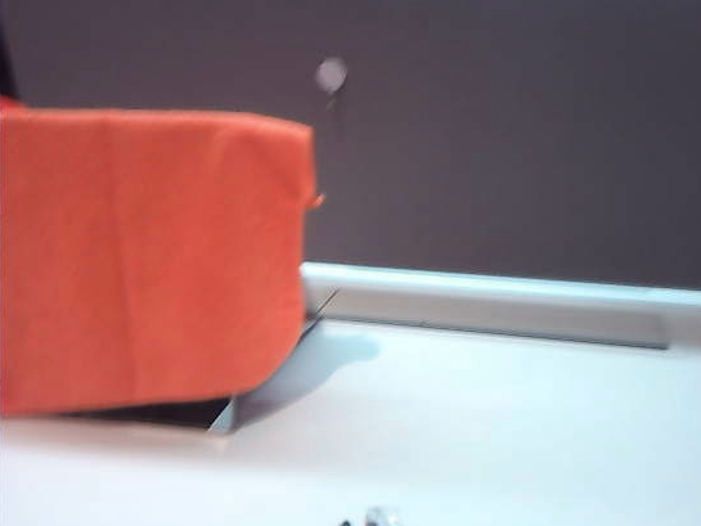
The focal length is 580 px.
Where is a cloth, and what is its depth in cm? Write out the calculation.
Location: (145, 256)
Endpoints: (158, 111), (158, 403)
Apparent size = 403 - 111 = 292 px
Real size ≈ 21.3 cm
Depth = focal length * real size / apparent size = 580 * 21.3 / 292 = 42.3 cm
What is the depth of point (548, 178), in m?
0.660
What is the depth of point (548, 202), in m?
0.671
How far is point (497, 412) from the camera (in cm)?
47.2
